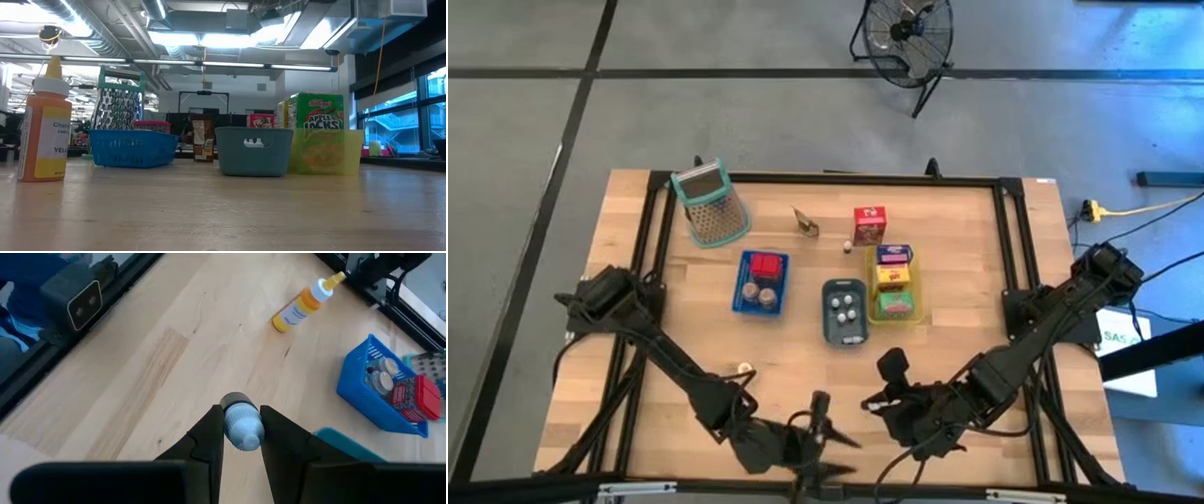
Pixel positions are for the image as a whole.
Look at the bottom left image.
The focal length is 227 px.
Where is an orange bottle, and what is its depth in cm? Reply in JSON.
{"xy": [299, 309], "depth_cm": 32.1}
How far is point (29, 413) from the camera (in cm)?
20.3
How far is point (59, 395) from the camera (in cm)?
21.7
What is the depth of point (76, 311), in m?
0.208
